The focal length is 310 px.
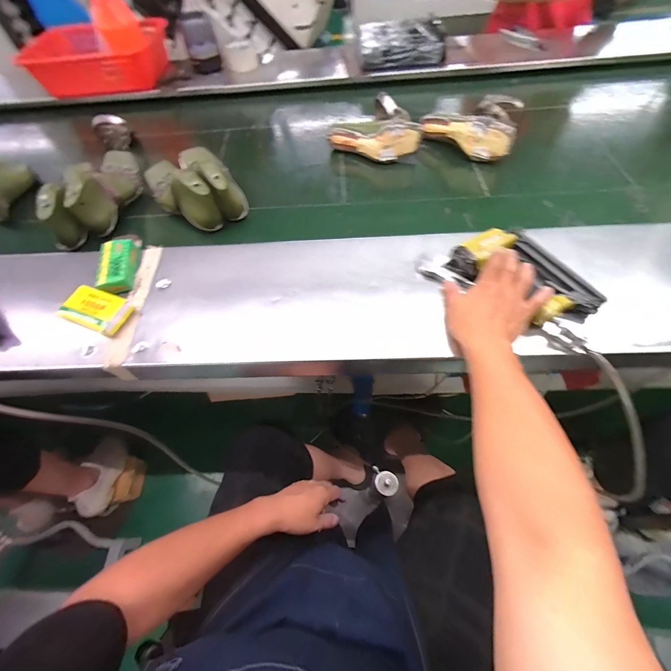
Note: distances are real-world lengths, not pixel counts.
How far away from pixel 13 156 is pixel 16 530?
1.113m

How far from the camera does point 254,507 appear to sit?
1.543 feet

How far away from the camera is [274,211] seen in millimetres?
666

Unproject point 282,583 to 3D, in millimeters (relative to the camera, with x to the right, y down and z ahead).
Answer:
(-78, 365, 459)

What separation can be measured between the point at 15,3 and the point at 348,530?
2.130 meters

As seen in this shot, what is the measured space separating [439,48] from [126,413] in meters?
1.623

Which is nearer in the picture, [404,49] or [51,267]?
[51,267]

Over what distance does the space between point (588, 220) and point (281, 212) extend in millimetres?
628

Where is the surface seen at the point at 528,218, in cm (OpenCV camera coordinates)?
(39.6, -24.0, 64.1)

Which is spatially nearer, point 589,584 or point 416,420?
point 589,584

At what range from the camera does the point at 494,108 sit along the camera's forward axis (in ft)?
2.678

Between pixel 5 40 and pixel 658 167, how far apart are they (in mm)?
2875

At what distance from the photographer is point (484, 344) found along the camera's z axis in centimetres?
39.5

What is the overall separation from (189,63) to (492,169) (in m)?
0.977

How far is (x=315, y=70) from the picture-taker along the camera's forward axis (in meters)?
1.214

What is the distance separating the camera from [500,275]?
449mm

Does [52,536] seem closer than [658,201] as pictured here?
Yes

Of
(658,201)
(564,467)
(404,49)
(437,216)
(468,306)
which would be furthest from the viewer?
(658,201)

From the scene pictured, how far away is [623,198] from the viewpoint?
63.5 cm

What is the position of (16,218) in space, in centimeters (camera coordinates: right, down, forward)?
(-77.3, -28.5, 75.7)

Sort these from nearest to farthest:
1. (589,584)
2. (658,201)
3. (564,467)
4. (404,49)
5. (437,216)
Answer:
1. (589,584)
2. (564,467)
3. (437,216)
4. (404,49)
5. (658,201)

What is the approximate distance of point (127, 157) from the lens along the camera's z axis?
0.774m

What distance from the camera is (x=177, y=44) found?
109.3 cm
